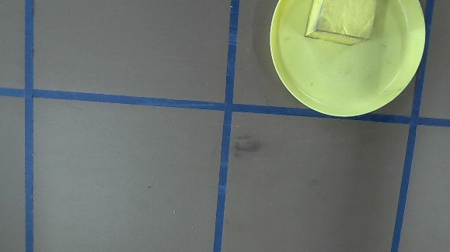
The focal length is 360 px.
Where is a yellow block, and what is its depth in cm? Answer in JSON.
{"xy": [344, 7], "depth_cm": 37.5}
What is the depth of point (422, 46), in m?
0.427
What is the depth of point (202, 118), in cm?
44.8
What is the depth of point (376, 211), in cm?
47.5
